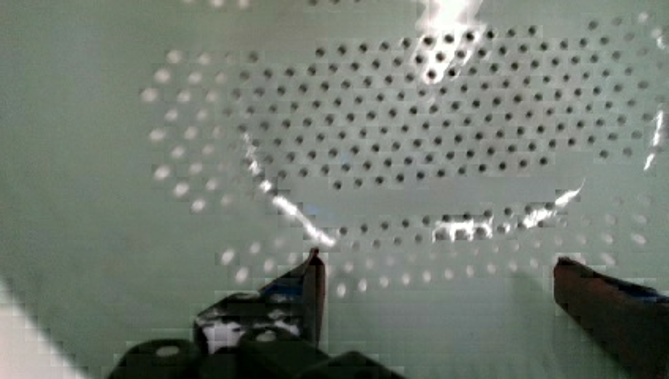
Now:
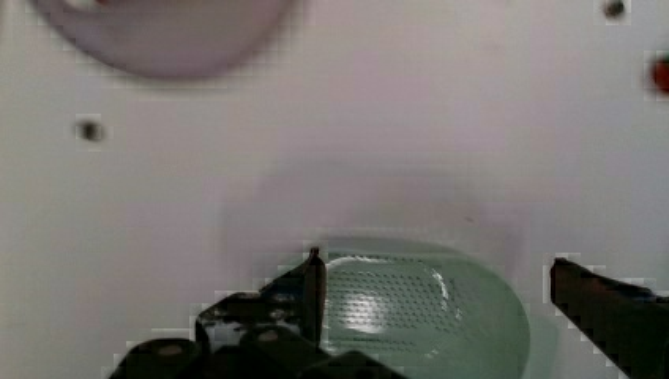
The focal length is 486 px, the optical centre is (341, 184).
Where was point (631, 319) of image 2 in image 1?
on the gripper
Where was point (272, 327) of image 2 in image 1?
on the gripper
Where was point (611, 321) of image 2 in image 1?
on the gripper
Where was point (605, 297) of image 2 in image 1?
on the gripper
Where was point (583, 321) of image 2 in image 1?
on the gripper
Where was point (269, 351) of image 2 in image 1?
on the gripper
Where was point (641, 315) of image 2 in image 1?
on the gripper
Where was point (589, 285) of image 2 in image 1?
on the gripper
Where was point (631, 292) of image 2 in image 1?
on the gripper
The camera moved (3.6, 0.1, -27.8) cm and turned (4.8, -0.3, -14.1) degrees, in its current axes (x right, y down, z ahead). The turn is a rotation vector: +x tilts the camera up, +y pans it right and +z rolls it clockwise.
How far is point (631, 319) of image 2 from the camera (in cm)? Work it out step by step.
Same point in image 1: it moves with the camera, so can't triangulate
Estimated depth ≈ 12.7 cm
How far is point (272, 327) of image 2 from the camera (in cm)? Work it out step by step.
Same point in image 1: it moves with the camera, so can't triangulate
Estimated depth ≈ 10.5 cm
